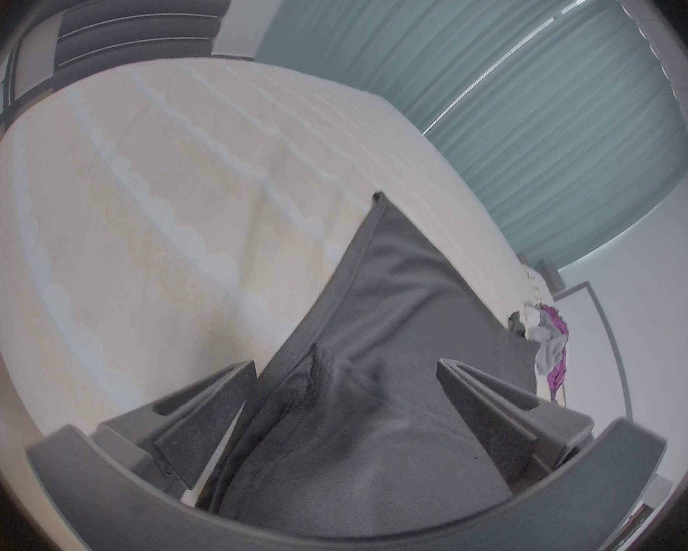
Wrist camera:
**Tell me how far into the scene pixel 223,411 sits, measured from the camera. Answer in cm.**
About 6.0 cm from the camera.

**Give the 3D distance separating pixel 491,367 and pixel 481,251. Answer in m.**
About 0.330 m apart.

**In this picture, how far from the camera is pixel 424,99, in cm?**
Maybe 96.8 cm.

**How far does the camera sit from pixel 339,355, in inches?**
Depth: 4.7 in.

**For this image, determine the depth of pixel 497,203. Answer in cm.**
It's roughly 122.3 cm from the lens.

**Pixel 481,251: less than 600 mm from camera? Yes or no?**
Yes

